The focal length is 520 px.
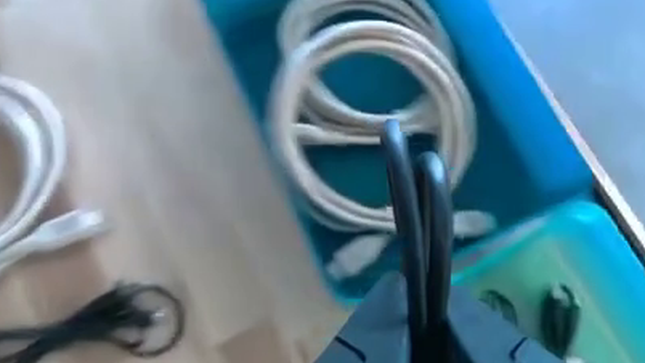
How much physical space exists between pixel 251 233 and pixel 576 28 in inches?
59.98

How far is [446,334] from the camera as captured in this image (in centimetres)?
7.6

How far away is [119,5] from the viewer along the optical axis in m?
0.42

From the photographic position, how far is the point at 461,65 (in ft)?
1.35

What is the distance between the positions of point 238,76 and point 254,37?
0.04 metres

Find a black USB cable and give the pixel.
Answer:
(411, 217)

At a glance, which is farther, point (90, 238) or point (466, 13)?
point (466, 13)

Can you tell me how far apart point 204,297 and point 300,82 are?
0.15m

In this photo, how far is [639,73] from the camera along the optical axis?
1.50 meters

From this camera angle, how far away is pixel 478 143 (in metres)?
0.39

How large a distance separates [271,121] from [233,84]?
0.290 feet

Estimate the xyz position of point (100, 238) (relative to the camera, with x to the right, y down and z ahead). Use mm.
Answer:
(-147, 38, 360)

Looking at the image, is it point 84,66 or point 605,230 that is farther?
point 84,66

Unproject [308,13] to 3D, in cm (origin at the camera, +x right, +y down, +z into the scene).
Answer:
(-0.9, -12.5, 39.8)

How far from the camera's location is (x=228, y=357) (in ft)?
1.11

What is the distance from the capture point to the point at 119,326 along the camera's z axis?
33.0cm

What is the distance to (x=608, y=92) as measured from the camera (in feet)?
4.82

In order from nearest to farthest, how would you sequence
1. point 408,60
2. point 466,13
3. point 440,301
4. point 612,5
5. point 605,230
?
point 440,301
point 605,230
point 408,60
point 466,13
point 612,5
